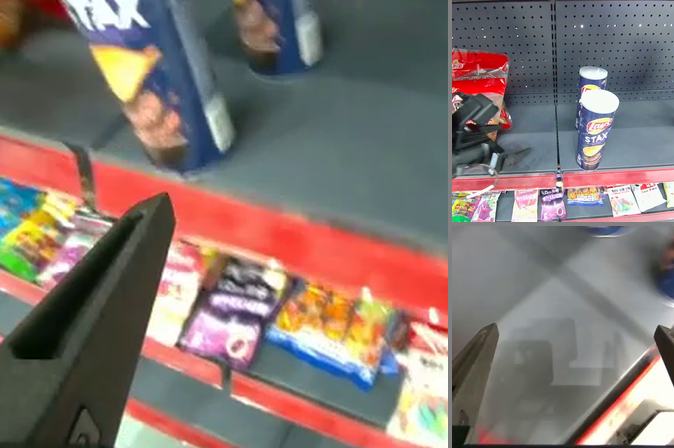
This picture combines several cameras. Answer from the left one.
shallower of the surface at 284,3 and the blue can seen at 165,56:
blue can seen at 165,56
range to the surface at 433,149 (cm):
33.7
distance from camera to the surface at 41,82 (cm):
51.6
